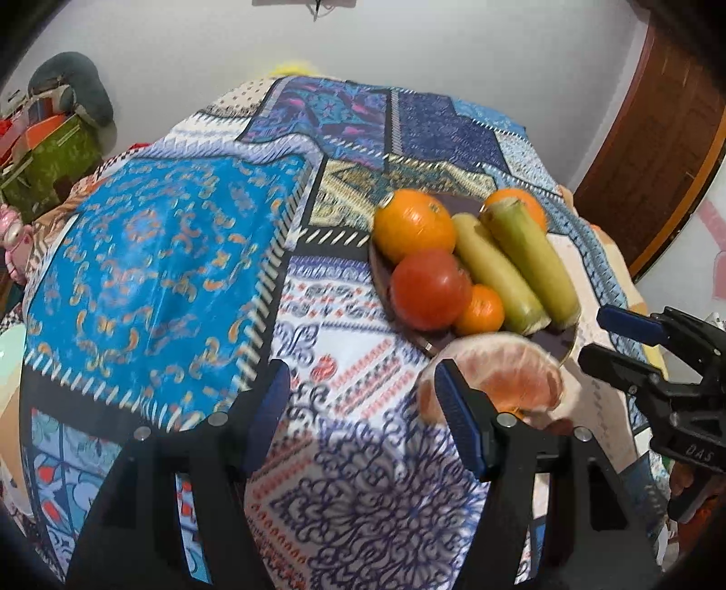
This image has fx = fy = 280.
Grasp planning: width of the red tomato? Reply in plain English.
The estimated width of the red tomato is 1.8 inches.
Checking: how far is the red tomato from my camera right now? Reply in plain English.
The red tomato has a depth from the camera of 5.6 inches.
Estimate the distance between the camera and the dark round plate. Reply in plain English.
Relative to the camera, the dark round plate sits at a depth of 7.1 inches.
